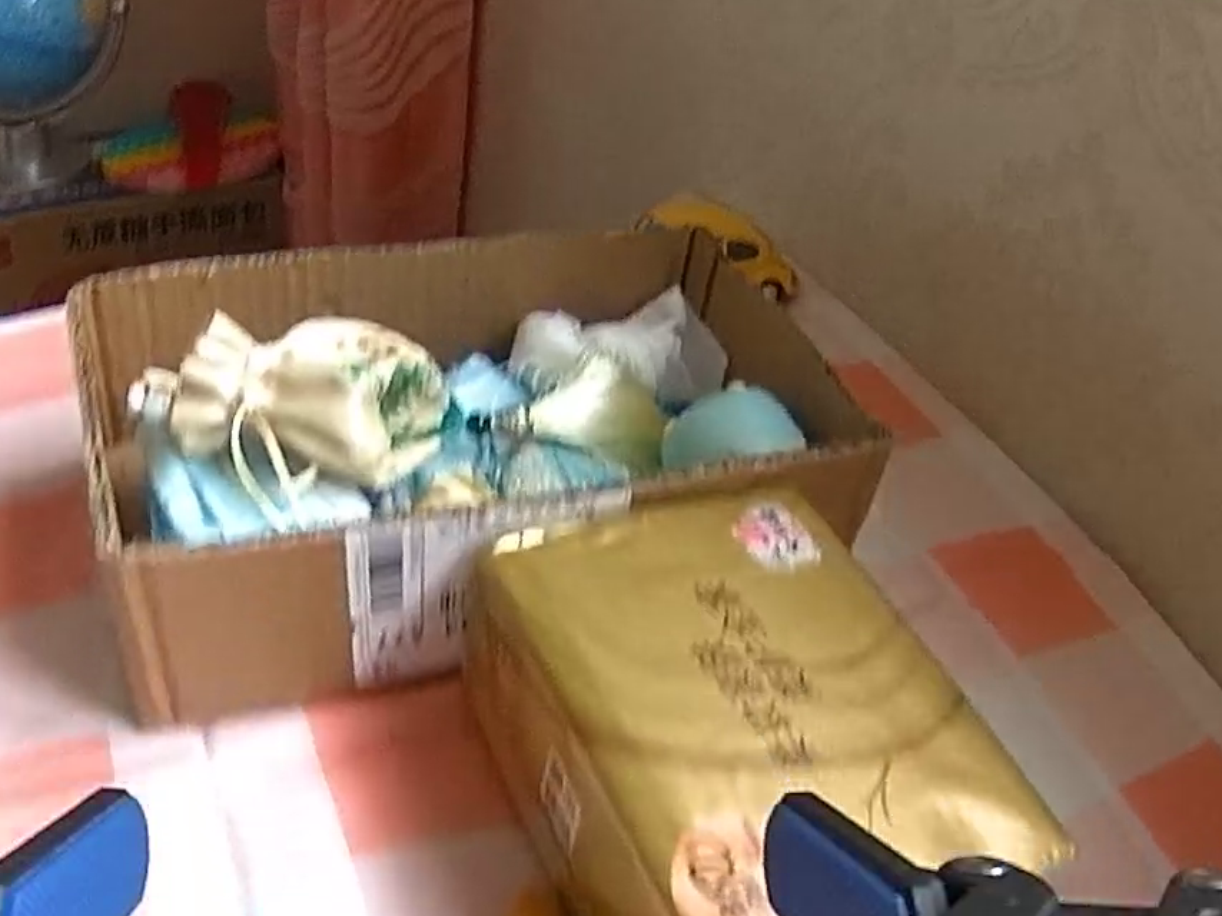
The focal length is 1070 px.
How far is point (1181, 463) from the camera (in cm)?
32.9
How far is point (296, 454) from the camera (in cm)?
29.2
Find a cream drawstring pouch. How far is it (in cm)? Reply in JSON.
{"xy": [312, 400], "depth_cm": 28.8}
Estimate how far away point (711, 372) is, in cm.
37.9
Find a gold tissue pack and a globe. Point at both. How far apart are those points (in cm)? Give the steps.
Gold tissue pack: at (727, 707), depth ~ 22.3 cm
Globe: at (22, 49), depth ~ 87.2 cm
Gap across the image ~ 69.5 cm
Depth gap = 87.2 - 22.3 = 64.9 cm
Distance = sqrt(gap across the image**2 + depth gap**2) = sqrt(69.5**2 + 64.9**2) = 95.1 cm
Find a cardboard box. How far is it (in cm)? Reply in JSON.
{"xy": [241, 593], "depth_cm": 25.4}
